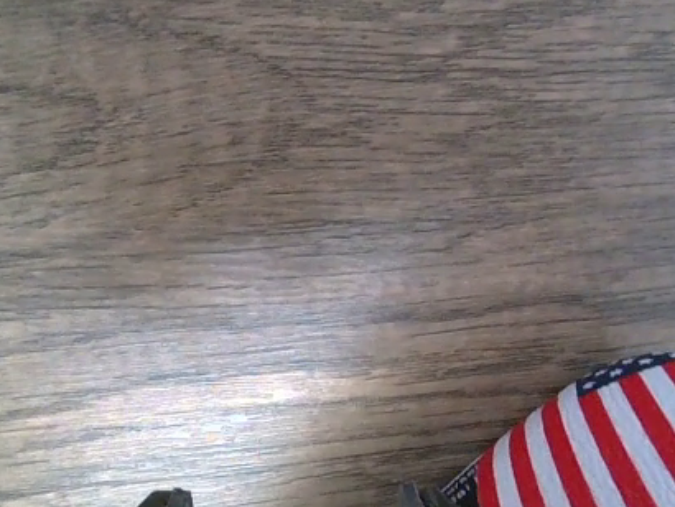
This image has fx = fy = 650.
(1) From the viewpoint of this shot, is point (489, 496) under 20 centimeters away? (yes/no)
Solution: yes
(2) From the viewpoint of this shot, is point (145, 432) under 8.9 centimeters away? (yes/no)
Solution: no
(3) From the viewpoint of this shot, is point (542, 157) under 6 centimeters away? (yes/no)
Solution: no
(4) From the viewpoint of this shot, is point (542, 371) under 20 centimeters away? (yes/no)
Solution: yes
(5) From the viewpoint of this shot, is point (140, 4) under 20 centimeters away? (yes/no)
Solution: yes
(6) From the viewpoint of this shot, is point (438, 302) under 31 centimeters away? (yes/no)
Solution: yes
